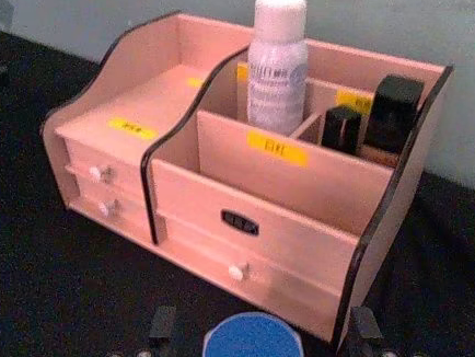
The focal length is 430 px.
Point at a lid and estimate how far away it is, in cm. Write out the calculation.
Location: (281, 8)
Endpoints: (255, 16), (304, 16)
Apparent span = 304 - 255 = 49 px
Actual span ≈ 3.3 cm
Depth = focal length · actual span / apparent span = 430 · 3.3 / 49 = 29.0 cm
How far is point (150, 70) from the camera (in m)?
0.44
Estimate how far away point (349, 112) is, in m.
0.31
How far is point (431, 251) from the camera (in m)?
0.37
